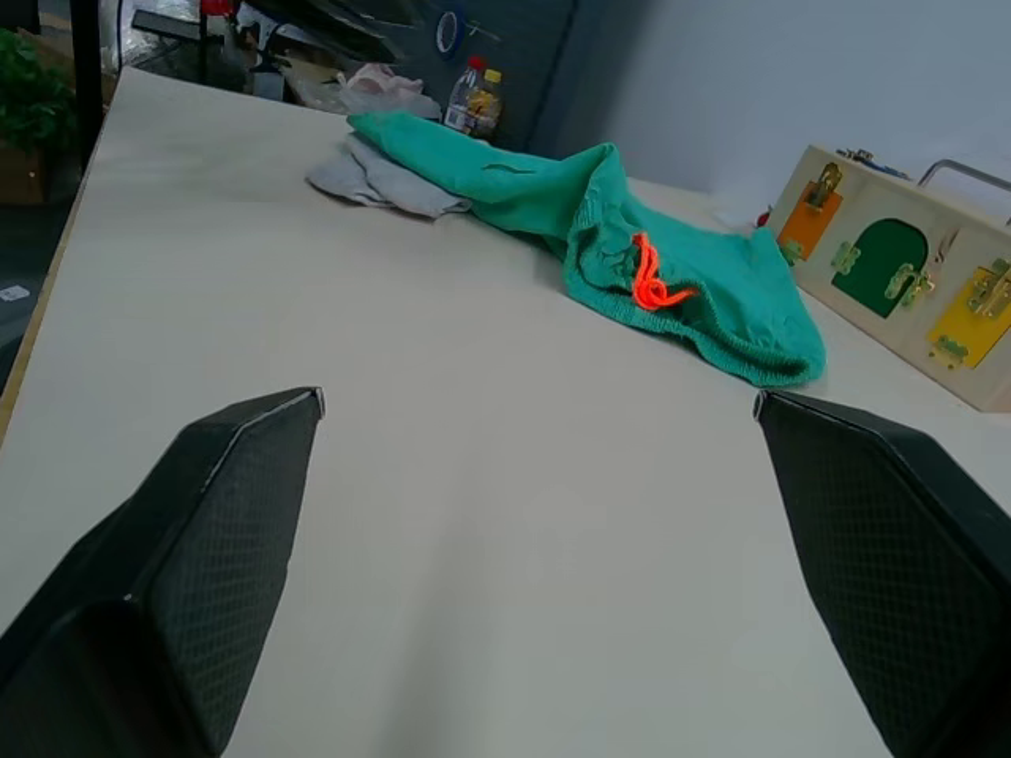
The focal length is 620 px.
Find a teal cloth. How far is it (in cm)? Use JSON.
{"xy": [749, 324], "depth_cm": 43.2}
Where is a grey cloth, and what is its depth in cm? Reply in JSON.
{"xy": [359, 174], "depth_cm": 49.1}
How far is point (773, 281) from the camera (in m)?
0.537
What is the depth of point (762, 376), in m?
0.413
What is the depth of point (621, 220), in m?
0.462
